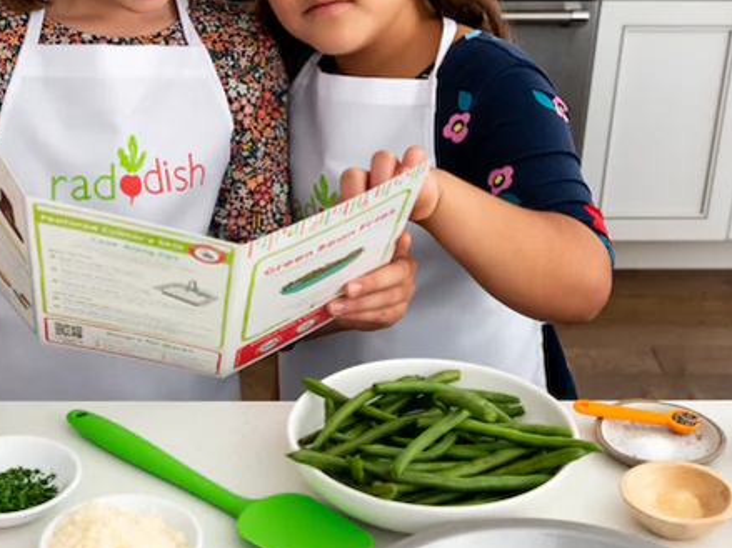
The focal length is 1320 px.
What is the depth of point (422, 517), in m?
1.13
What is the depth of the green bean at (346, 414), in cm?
115.8
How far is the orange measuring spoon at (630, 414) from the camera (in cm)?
124.2
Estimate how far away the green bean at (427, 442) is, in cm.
111.0
